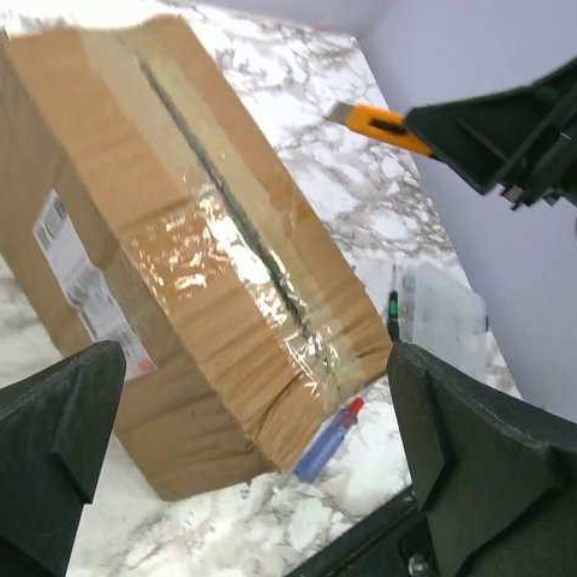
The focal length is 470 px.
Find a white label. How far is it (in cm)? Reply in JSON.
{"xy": [82, 281], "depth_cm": 30.9}
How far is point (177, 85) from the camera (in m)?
0.299
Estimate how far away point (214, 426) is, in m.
0.272
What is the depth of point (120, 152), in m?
0.263
